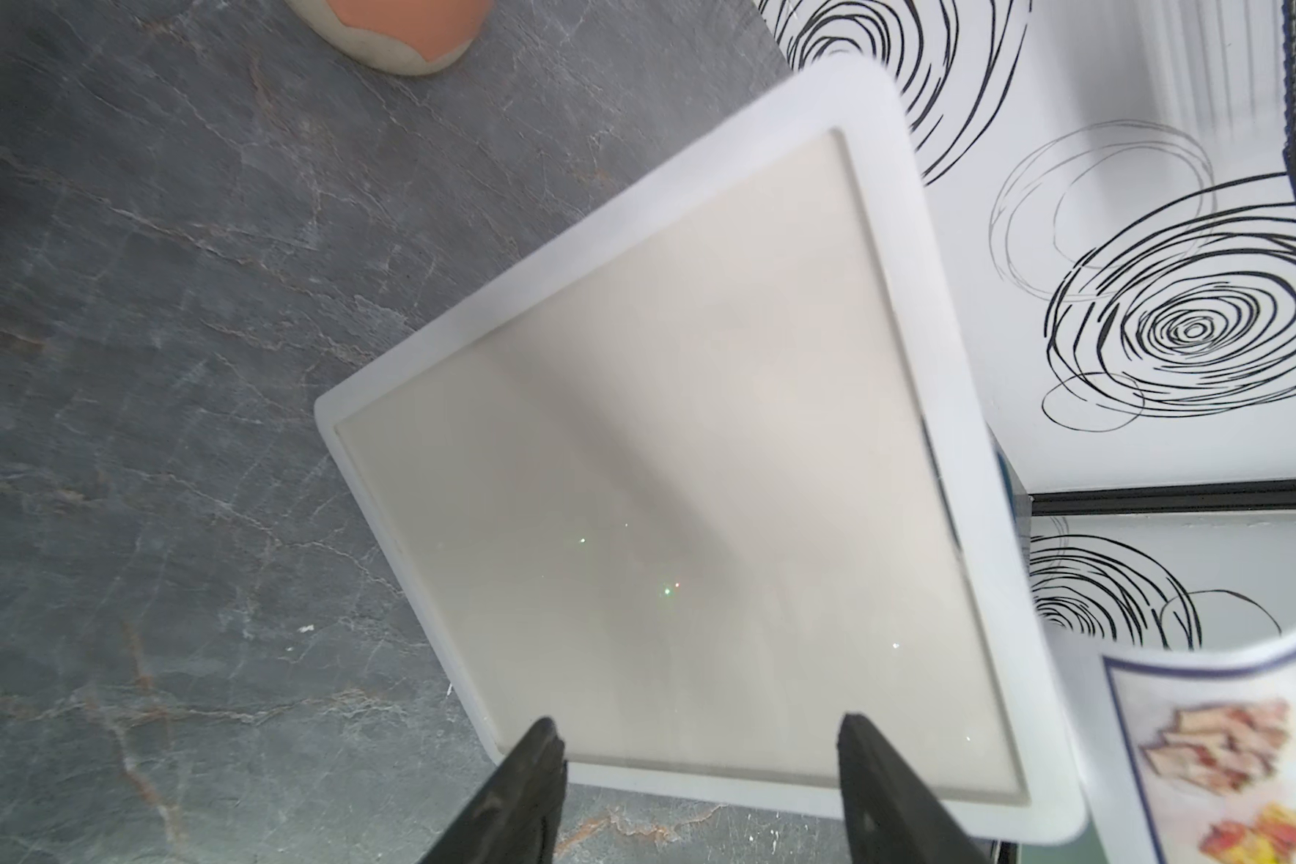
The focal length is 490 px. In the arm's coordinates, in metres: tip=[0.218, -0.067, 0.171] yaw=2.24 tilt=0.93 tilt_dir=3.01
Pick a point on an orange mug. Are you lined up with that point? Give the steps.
Orange mug: at (407, 38)
Spot straight below the gripper: (460, 617)
Error right in the picture ≈ -0.030 m
Error up in the picture ≈ 0.221 m
Picture right, in the arm's axes = (cos(yaw), sin(yaw)) = (cos(2.24), sin(2.24)) = (-0.620, 0.784)
Picture up, in the arm's axes = (-sin(yaw), cos(yaw)) = (-0.784, -0.620)
Move = error right × picture right + error up × picture up = -0.030 × (-0.620, 0.784) + 0.221 × (-0.784, -0.620) = (-0.155, -0.161) m
New position = tip + move = (0.218, -0.067) + (-0.155, -0.161) = (0.063, -0.228) m
Distance to move = √((-0.155)² + (-0.161)²) = 0.223 m
Lined up (within 0.02 m)? 0.223 ≥ 0.02, so no
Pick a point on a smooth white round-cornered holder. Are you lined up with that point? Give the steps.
Smooth white round-cornered holder: at (642, 453)
Spot straight below the gripper: (460, 617)
Error right in the picture ≈ 0.012 m
Error up in the picture ≈ 0.053 m
Picture right, in the arm's axes = (cos(yaw), sin(yaw)) = (cos(2.24), sin(2.24)) = (-0.620, 0.784)
Picture up, in the arm's axes = (-sin(yaw), cos(yaw)) = (-0.784, -0.620)
Move = error right × picture right + error up × picture up = 0.012 × (-0.620, 0.784) + 0.053 × (-0.784, -0.620) = (-0.049, -0.023) m
New position = tip + move = (0.218, -0.067) + (-0.049, -0.023) = (0.169, -0.090) m
Distance to move = √((-0.049)² + (-0.023)²) = 0.054 m
Lined up (within 0.02 m)? 0.054 ≥ 0.02, so no
